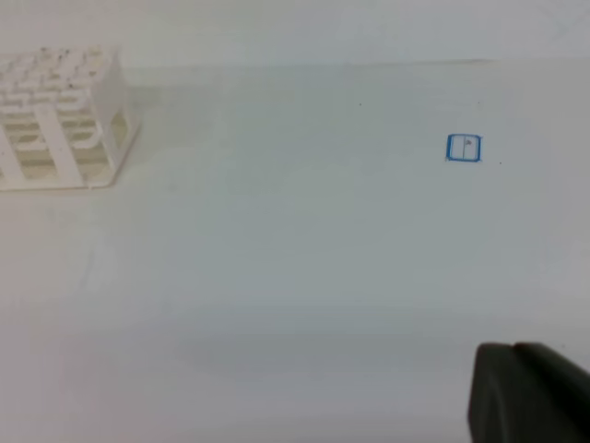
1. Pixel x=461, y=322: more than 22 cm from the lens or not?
yep
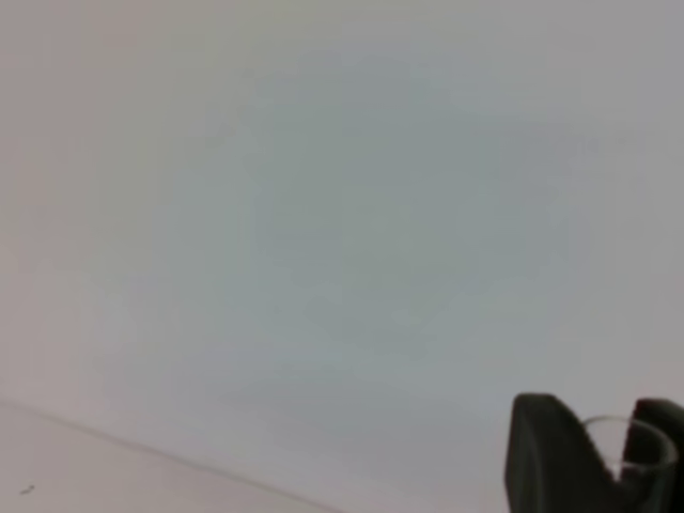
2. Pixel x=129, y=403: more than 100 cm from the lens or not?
nope
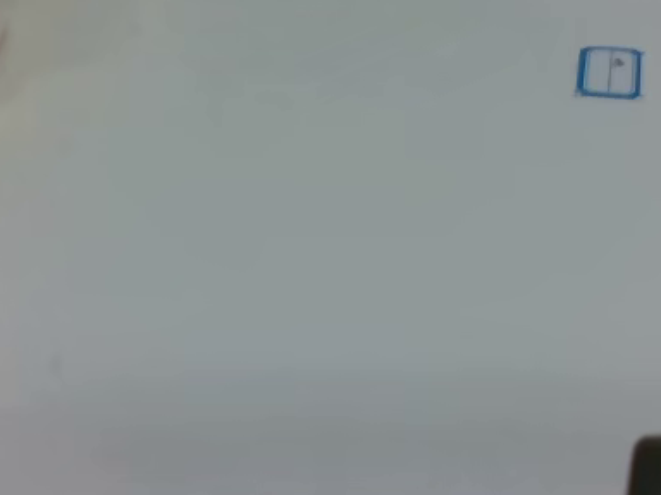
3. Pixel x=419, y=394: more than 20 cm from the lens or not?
yep
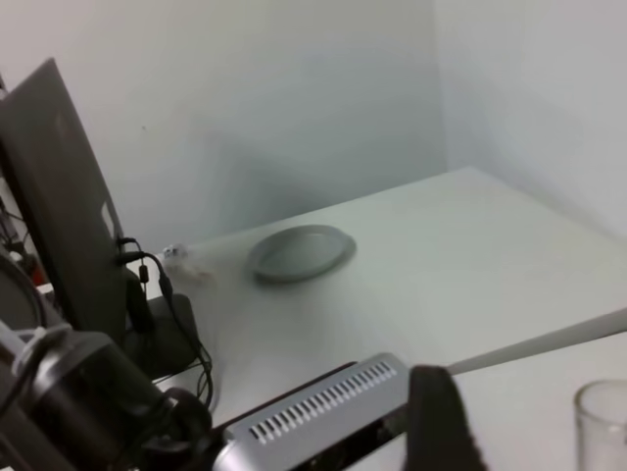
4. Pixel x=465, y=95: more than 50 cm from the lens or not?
yep
